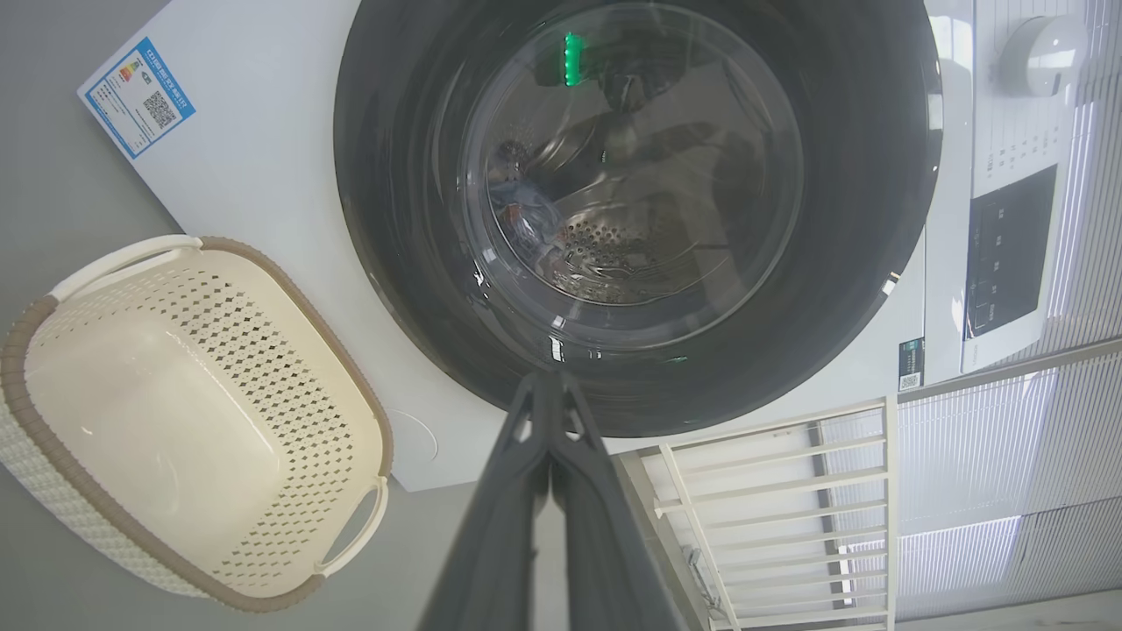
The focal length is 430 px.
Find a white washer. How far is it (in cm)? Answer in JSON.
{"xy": [228, 150], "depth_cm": 39.1}
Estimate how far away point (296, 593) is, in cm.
33.6
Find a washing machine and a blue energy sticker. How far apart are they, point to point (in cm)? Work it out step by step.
Washing machine: pixel (703, 202), depth ≈ 39.6 cm
Blue energy sticker: pixel (138, 99), depth ≈ 37.4 cm
Difference across the image ≈ 54.1 cm
Depth difference = 39.6 - 37.4 = 2.2 cm
Total distance = √(difference across the image² + depth difference²) = √(54.1² + 2.2²) = 54.1 cm
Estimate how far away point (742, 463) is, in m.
1.75
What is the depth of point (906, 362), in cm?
44.0
